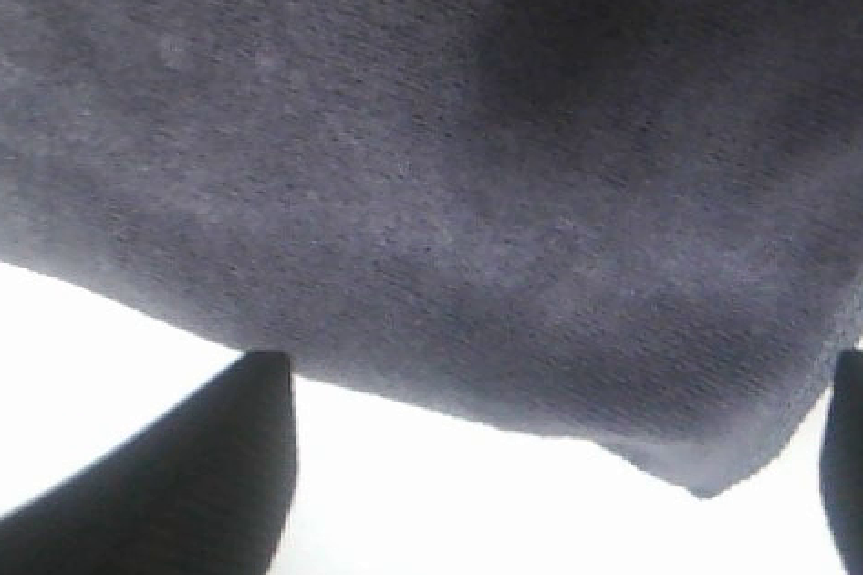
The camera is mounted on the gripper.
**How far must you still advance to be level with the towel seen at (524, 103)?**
2.0 inches

